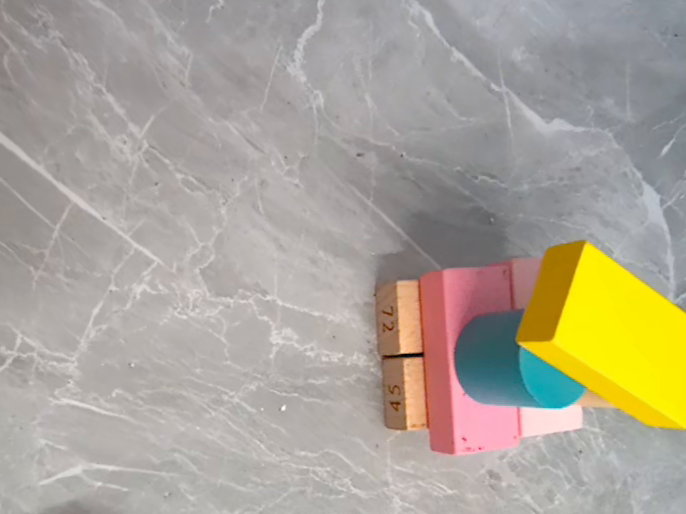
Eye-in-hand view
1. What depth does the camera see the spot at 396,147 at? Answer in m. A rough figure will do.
0.27 m
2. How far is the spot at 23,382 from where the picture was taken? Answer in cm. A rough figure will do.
19 cm
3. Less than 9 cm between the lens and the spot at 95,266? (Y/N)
N
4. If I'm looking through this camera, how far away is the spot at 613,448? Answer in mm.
308 mm
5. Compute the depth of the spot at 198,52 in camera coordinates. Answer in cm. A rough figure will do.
24 cm
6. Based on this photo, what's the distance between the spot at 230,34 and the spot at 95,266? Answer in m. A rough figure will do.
0.09 m
